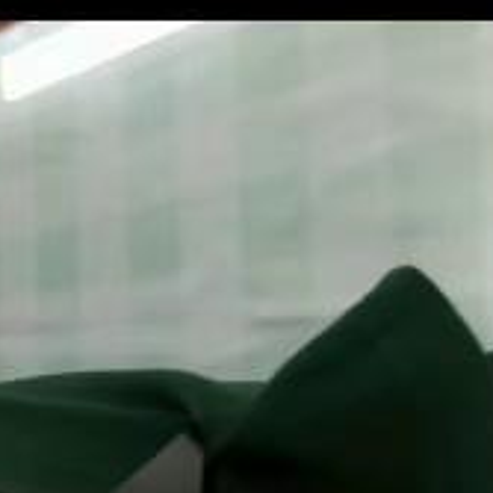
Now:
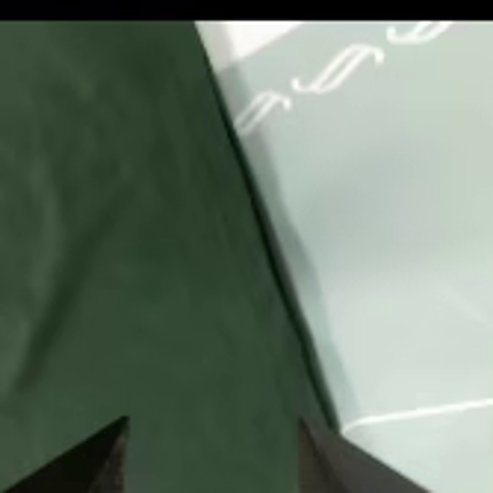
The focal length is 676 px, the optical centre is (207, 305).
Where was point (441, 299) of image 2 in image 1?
out of view
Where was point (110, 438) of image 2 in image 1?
on the gripper
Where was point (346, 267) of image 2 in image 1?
out of view
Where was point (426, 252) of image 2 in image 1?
out of view
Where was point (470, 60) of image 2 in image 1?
out of view
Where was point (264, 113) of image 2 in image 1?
out of view
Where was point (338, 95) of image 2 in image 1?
out of view
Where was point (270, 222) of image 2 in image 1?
out of view
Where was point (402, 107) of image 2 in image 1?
out of view
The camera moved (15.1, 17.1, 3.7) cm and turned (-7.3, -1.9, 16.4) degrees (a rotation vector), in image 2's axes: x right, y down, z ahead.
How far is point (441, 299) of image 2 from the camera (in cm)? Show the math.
Same point in image 1: out of view, so can't triangulate
Depth: about 22.2 cm
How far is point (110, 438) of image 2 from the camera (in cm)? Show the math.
Same point in image 1: it moves with the camera, so can't triangulate
Depth: about 17.5 cm
